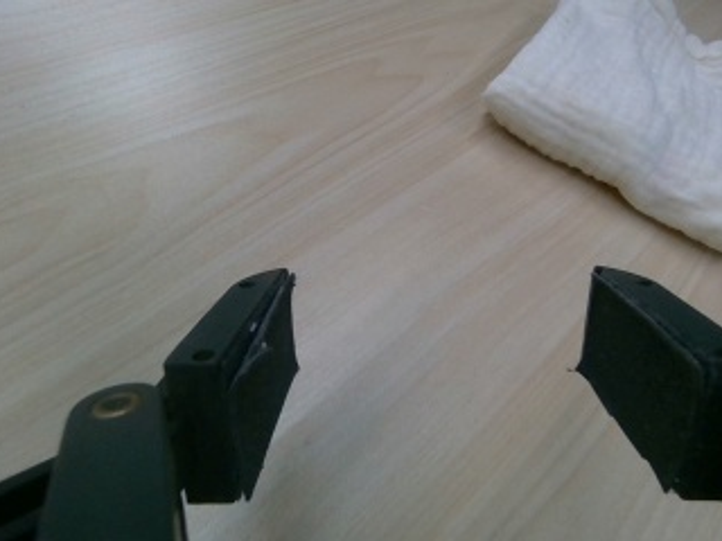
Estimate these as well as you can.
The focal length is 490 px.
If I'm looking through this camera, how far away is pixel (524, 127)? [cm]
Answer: Roughly 20.7 cm.
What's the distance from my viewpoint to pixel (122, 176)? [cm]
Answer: I'd estimate 18.3 cm.
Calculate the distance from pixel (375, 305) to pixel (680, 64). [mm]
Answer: Just about 210 mm.
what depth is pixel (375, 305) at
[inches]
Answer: 6.6 in.
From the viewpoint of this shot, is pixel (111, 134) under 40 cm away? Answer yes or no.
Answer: yes
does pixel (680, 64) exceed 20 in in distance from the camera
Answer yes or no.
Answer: no
